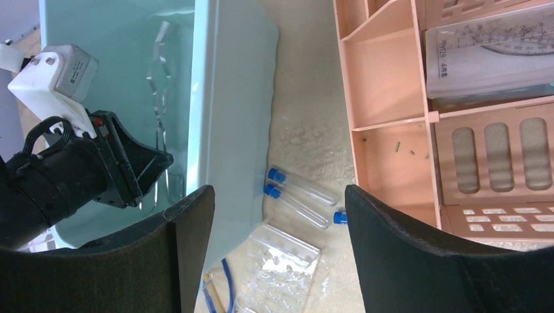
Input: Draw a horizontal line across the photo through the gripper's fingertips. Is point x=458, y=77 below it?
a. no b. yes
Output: a
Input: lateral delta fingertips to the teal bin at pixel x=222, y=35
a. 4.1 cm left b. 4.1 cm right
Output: a
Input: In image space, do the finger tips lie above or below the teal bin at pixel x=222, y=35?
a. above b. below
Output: b
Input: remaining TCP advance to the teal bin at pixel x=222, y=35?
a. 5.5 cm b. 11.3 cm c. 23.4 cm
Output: b
